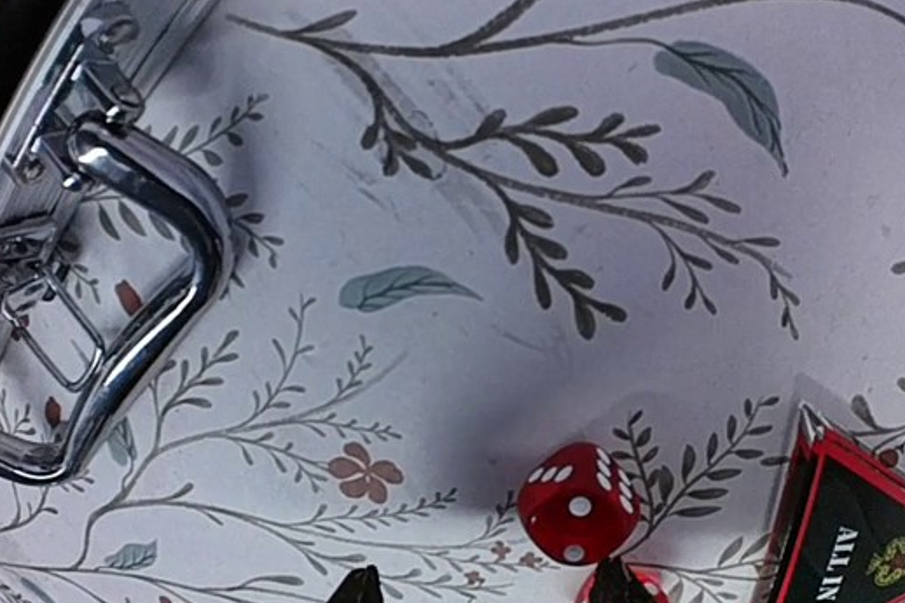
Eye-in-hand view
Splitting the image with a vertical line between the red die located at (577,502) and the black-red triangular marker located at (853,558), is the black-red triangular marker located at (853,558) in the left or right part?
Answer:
right
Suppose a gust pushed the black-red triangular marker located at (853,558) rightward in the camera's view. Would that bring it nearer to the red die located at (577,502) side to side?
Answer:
no
